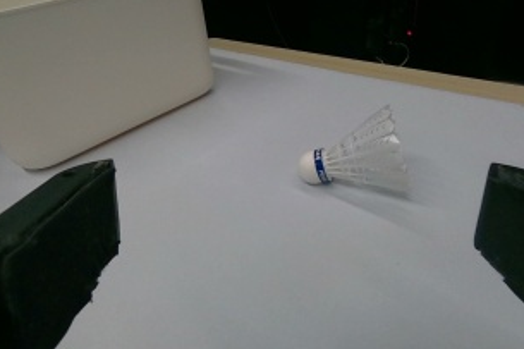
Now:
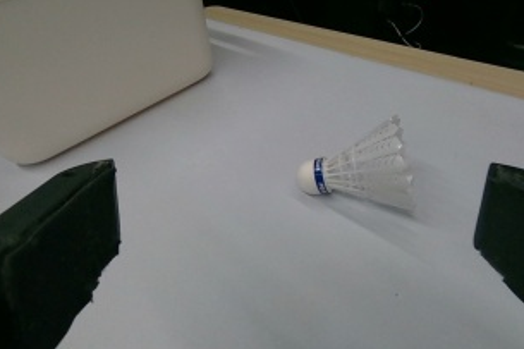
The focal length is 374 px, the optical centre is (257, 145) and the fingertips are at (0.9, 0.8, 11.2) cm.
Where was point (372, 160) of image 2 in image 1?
[368, 143]
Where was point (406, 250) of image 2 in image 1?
[405, 226]
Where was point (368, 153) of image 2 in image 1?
[364, 137]
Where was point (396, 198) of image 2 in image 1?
[392, 179]
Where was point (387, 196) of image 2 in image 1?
[384, 179]
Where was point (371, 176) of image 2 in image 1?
[368, 157]
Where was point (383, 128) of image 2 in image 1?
[377, 114]
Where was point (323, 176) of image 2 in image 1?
[323, 164]
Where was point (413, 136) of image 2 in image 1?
[406, 134]
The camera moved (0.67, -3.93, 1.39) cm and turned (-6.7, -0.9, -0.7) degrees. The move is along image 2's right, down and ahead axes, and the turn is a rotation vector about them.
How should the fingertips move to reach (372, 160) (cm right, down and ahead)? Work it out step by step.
In image 1: (368, 143)
Lens distortion: small
With the camera's turn undone = (368, 143) rotated by (6.7, 0.9, 0.7) degrees = (376, 100)
Shift in y = 100 - 160 = -60 px
Pixels from centre = 100 - 145 = -45 px
Depth = (focal length · move down - pixels from centre · move ahead) / shift = (374 · (-3.93) - (-45) · 1.39) / (-60) = (-1469.82 - (-62.55)) / (-60) = -1407.27 / (-60) = 23.5 cm
Right of the camera = (x - centre x) · depth / focal length = (372 - 257) · 23.5 / 374 = 7.2 cm
Down from the camera = (y - centre y) · depth / focal length = (160 - 145) · 23.5 / 374 = 0.9 cm
Offset = (right, down, depth) - fingertips = (7.2, 0.9, 23.5) - (0.9, 0.8, 11.2) = (6.3, 0.1, 12.3) cm
Between the fingers? no
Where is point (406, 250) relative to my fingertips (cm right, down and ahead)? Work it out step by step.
In image 1: (405, 226)
Lens distortion: small
With the camera's turn undone = (405, 226) rotated by (6.7, 0.9, 0.7) degrees = (408, 183)
Shift in y = 183 - 250 = -67 px
Pixels from centre = 183 - 145 = 38 px
Depth = (focal length · move down - pixels from centre · move ahead) / shift = (374 · (-3.93) - 38 · 1.39) / (-67) = (-1469.82 - 52.82) / (-67) = -1522.64 / (-67) = 22.7 cm
Right of the camera = (x - centre x) · depth / focal length = (406 - 257) · 22.7 / 374 = 9.0 cm
Down from the camera = (y - centre y) · depth / focal length = (250 - 145) · 22.7 / 374 = 6.4 cm
Offset = (right, down, depth) - fingertips = (9.0, 6.4, 22.7) - (0.9, 0.8, 11.2) = (8.1, 5.6, 11.5) cm
Between the fingers? no
